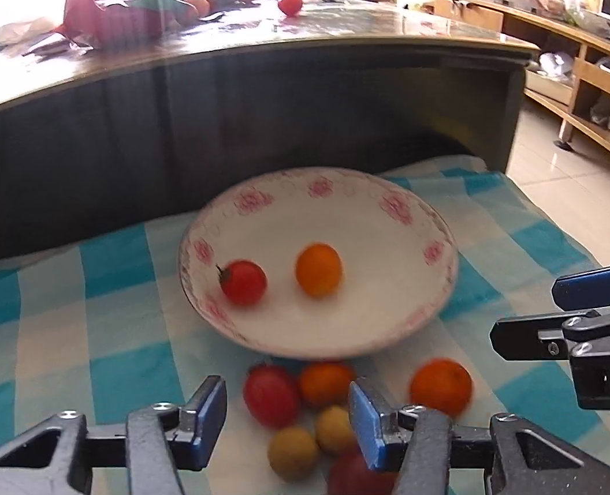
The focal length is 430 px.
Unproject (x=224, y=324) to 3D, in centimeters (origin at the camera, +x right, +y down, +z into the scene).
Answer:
(-4.5, 4.3, 23.5)

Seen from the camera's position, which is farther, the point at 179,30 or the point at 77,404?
the point at 179,30

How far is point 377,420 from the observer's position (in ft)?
0.336

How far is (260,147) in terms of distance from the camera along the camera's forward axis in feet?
1.106

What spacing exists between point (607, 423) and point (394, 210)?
0.717ft

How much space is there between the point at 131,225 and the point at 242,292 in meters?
0.135

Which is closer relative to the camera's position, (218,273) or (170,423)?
(170,423)

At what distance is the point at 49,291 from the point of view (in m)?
0.286

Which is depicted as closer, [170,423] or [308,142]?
[170,423]

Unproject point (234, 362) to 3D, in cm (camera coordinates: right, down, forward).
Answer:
(-4.2, 6.9, 25.0)

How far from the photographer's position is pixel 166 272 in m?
0.306

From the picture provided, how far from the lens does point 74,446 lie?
72 mm

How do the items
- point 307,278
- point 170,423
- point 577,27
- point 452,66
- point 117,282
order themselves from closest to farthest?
point 170,423 → point 307,278 → point 117,282 → point 452,66 → point 577,27

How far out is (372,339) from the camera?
0.247 m

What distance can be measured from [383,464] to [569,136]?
4.690ft

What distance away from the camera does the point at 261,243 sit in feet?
1.041

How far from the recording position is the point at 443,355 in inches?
9.88

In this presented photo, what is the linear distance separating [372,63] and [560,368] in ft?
0.862

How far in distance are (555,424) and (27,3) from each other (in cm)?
104.3

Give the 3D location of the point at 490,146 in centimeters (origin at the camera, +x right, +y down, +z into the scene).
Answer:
(20.4, -11.4, 43.5)

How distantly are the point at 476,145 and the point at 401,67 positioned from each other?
0.146 meters

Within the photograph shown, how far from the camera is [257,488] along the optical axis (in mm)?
189

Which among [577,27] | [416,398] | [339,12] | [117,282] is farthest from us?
[577,27]
